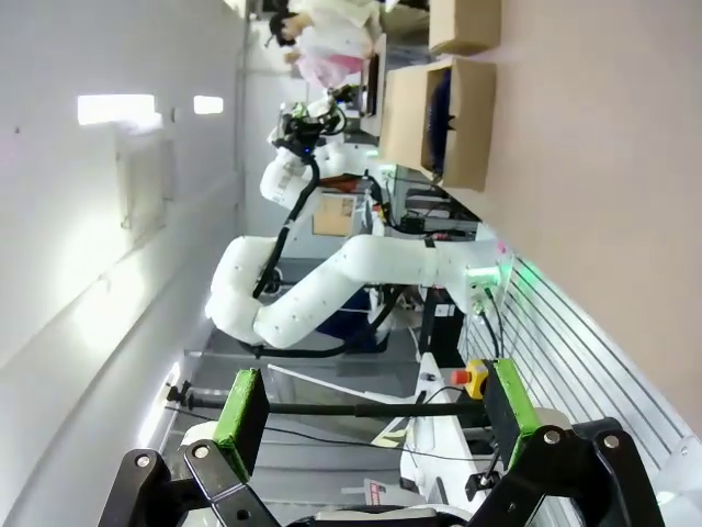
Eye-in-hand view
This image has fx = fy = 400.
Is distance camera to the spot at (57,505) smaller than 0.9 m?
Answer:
no
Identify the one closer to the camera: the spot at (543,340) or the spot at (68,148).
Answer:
spot at (543,340)
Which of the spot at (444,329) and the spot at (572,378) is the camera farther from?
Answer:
spot at (444,329)
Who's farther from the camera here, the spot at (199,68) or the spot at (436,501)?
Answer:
spot at (199,68)
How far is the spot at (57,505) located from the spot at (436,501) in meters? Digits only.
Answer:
2.11
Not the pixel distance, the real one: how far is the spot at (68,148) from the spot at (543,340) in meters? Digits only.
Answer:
2.38
